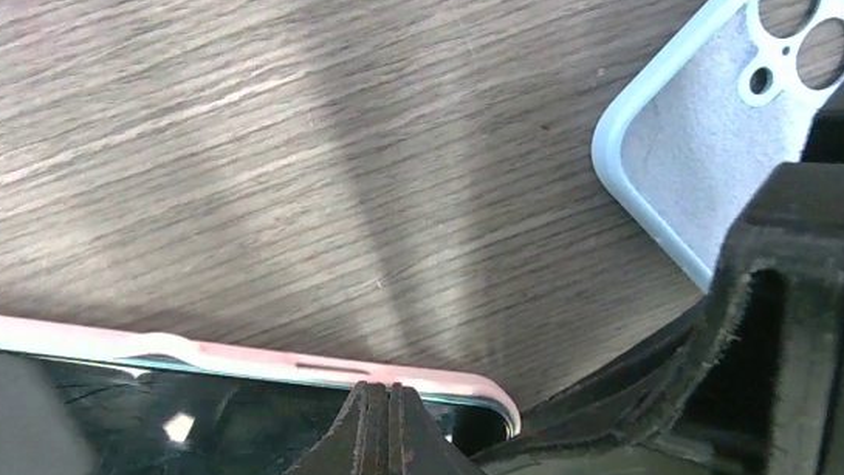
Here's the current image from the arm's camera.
**Question:** With pixel x increasing to the right, is the light blue case at (688, 143)'s x-coordinate minus the image centre's x positive or negative?
**Answer:** Positive

**Question:** Would a leftward sideways sweep of the gripper, in the camera's view, be the direction that could clip the phone at (20, 406)?
**Answer:** Yes

**Question:** Should a person facing the camera turn right to look at the light blue case at (688, 143)?
**Answer:** No

**Question:** Trimming one side off the image so that the phone at (20, 406) is cut out, which side goes, the right or left?
**Answer:** Left

